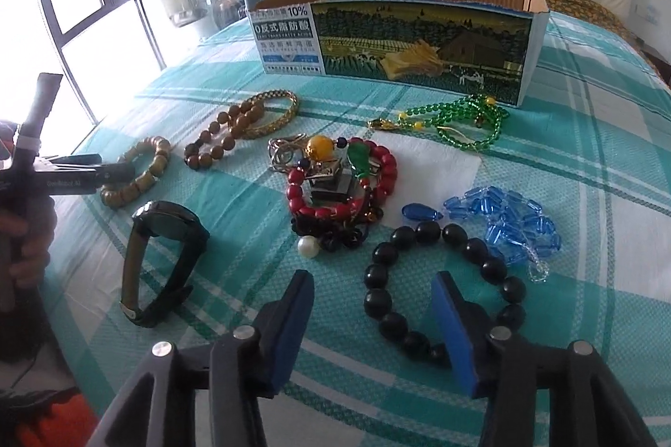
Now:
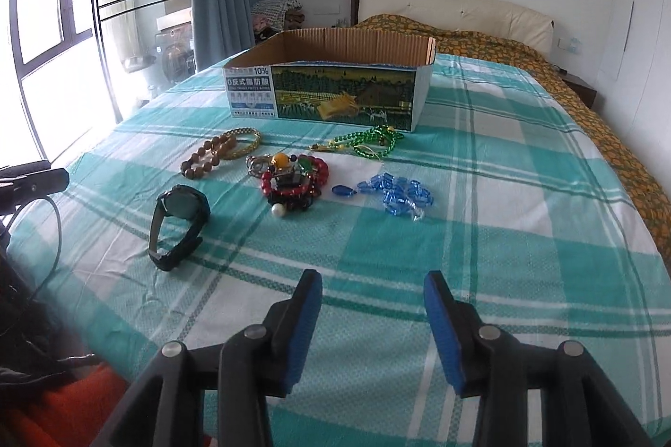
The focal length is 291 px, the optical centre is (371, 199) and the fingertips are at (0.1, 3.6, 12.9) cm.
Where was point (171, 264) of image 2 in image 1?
[153, 320]
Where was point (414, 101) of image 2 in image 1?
[526, 62]
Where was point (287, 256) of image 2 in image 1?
[319, 340]
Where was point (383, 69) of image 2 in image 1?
[482, 10]
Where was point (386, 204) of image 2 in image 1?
[491, 247]
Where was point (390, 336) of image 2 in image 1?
out of view
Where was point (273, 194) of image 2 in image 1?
[302, 217]
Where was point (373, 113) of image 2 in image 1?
[464, 75]
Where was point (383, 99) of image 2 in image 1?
[480, 55]
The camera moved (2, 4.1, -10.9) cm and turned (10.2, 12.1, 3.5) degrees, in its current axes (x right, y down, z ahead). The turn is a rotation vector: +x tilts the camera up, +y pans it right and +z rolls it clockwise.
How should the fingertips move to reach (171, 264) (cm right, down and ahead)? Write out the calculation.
In image 1: (153, 320)
Lens distortion: too large to triangulate
Estimated depth ≈ 18.1 cm
Right of the camera ≈ -15.3 cm
Down from the camera ≈ 5.0 cm
From the fingertips = (right, down, depth) − fingertips = (-15.3, 5.0, 18.1) − (0.1, 3.6, 12.9) = (-15.4, 1.4, 5.2) cm
Would the fingertips close on that exact spot? no
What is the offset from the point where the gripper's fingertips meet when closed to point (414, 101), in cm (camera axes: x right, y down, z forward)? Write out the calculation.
In image 1: (526, 62)
Lens distortion: too large to triangulate
Estimated depth ≈ 33.0 cm
Right of the camera ≈ 5.2 cm
Down from the camera ≈ -11.7 cm
From the fingertips = (right, down, depth) − fingertips = (5.2, -11.7, 33.0) − (0.1, 3.6, 12.9) = (5.1, -15.3, 20.1) cm
Would the fingertips close on that exact spot? no
